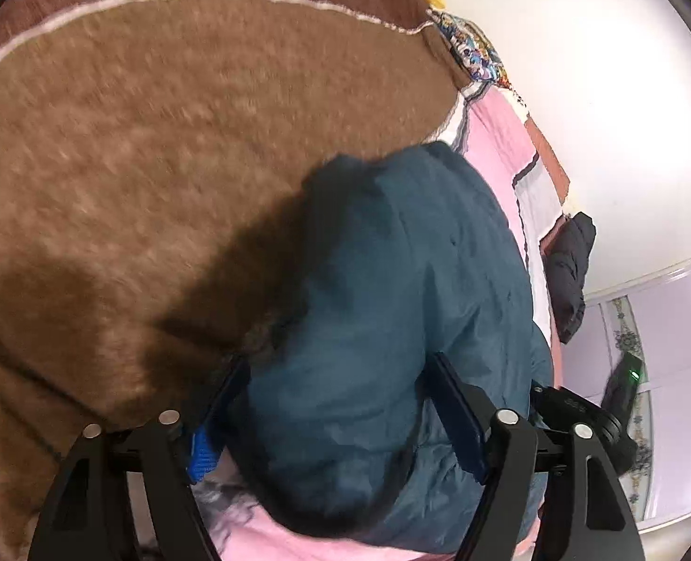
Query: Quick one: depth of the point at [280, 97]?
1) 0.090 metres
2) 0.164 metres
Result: 2
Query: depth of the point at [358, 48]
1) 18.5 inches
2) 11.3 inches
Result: 2
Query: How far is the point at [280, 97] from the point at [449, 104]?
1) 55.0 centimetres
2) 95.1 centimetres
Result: 1
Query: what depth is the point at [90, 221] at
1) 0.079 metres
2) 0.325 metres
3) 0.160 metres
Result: 1
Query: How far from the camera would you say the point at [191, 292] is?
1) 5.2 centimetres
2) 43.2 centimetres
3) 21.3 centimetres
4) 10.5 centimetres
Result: 4
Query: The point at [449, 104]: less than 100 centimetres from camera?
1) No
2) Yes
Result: 2
